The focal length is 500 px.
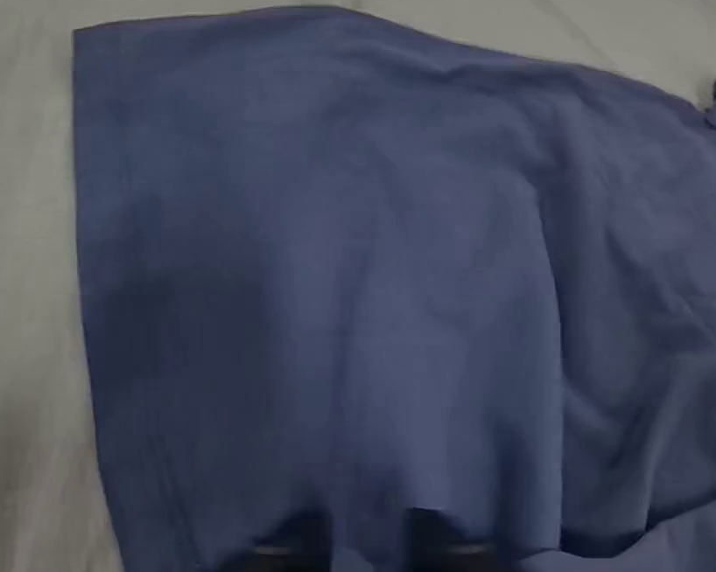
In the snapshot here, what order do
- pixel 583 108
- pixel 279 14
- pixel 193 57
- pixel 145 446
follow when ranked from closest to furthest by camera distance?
pixel 145 446 < pixel 193 57 < pixel 279 14 < pixel 583 108

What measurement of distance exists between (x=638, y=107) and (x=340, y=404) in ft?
0.891

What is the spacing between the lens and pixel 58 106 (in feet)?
0.512

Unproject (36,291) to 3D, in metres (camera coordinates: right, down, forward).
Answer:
(-0.093, 0.001, 0.125)

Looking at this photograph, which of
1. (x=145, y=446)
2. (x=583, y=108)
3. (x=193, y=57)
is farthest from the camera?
(x=583, y=108)

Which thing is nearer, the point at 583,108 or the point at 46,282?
the point at 46,282

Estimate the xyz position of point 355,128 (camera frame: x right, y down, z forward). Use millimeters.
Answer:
(-1, -62, 189)

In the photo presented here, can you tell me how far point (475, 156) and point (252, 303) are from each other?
117mm

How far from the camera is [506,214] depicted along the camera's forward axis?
19.1 cm

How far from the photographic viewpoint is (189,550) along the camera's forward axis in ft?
0.348

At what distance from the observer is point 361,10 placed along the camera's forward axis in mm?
240

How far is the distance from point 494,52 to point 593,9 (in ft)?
0.727

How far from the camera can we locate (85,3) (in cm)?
18.7

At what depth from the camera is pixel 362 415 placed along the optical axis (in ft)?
0.446

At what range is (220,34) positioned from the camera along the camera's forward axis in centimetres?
19.3

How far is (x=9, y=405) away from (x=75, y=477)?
27mm

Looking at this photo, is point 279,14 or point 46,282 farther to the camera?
point 279,14

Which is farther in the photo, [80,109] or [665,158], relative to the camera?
[665,158]

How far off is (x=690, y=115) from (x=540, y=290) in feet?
0.821

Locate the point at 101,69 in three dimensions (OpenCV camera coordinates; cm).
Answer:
(-10.1, -8.6, 16.8)

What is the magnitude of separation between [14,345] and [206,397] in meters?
0.057

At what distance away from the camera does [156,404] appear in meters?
0.122

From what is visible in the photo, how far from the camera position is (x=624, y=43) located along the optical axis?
1.163 ft
